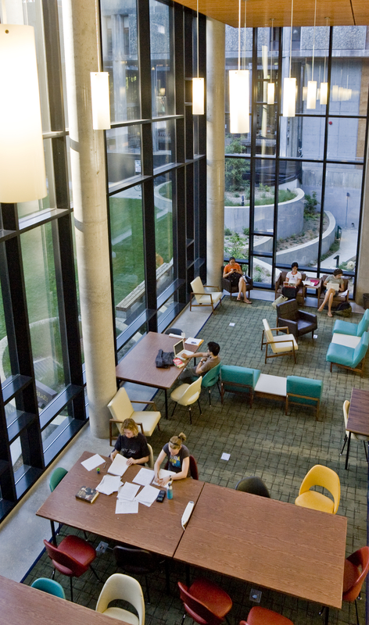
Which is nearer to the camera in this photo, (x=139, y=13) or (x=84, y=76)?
(x=84, y=76)

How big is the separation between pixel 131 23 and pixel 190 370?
538cm

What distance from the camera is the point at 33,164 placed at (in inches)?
89.5

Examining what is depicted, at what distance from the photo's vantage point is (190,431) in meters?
8.07

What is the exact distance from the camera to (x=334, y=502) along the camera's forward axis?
5840mm

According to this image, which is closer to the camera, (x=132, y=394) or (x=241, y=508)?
(x=241, y=508)

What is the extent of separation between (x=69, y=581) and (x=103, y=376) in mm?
2643

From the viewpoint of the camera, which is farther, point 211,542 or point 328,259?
point 328,259

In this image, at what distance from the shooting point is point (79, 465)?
20.4ft

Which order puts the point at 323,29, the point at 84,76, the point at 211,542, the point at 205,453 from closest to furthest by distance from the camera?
the point at 211,542, the point at 84,76, the point at 205,453, the point at 323,29

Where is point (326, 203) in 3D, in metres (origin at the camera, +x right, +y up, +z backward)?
(3.13, 2.41, -12.36)

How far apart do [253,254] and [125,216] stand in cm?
517

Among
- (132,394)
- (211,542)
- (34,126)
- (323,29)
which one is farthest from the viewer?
(323,29)

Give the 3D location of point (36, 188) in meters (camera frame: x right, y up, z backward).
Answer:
(-0.61, 0.51, -2.30)

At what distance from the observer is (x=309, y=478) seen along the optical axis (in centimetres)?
615

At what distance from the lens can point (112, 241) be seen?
8508 mm

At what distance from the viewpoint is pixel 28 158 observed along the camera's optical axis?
2254 mm

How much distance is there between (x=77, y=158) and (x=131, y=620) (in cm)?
483

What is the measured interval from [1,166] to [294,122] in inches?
431

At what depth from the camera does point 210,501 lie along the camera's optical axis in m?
5.63

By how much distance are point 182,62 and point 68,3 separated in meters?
4.71

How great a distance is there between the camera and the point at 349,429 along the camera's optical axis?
6.84m

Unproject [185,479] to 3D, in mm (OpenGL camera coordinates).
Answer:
(12, -1767, -5934)
